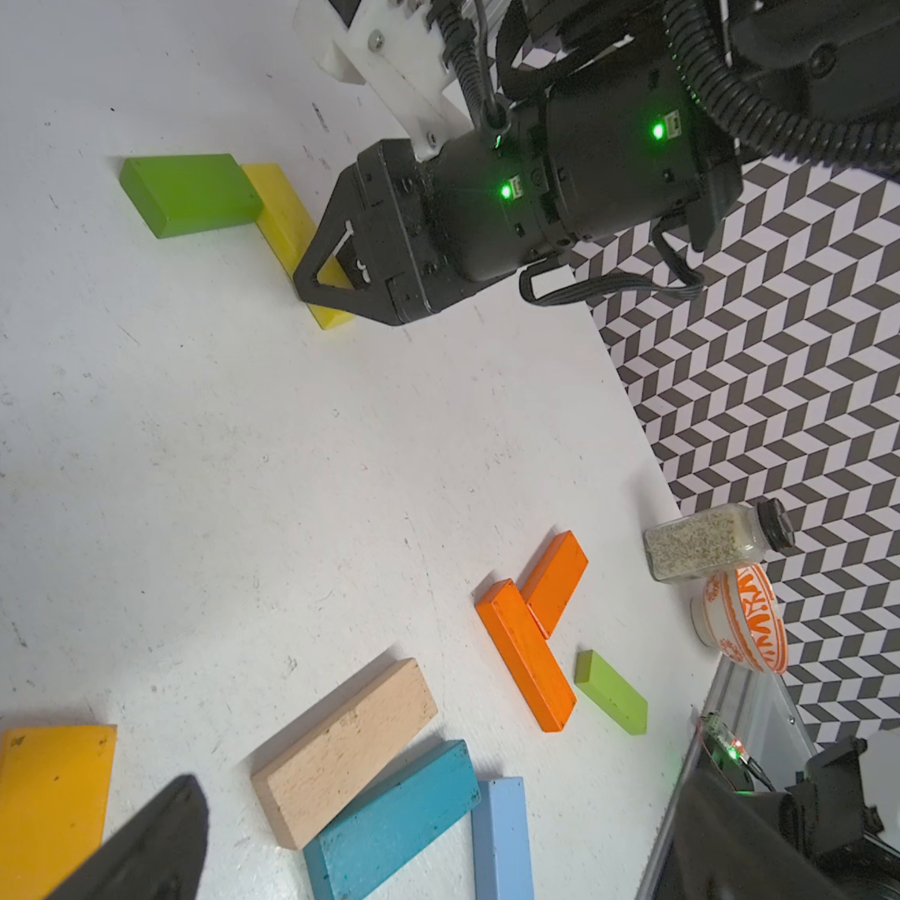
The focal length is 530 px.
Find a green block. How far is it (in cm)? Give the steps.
Position in the image: (192, 193)
Edges: (130, 199), (255, 190)
Apparent size = √((255 - 130)² + (199 - 190)²) = 125 px
Real size ≈ 6.3 cm
Distance = focal length × real size / apparent size = 530 × 6.3 / 125 = 26.7 cm
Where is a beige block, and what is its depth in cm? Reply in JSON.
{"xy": [307, 784], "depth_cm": 21.2}
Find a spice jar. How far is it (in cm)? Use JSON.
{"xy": [723, 538], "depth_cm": 45.9}
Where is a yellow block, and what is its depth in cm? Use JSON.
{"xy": [45, 827], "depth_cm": 15.4}
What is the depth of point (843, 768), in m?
0.330
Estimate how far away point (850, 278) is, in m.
0.509
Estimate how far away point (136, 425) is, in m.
0.220
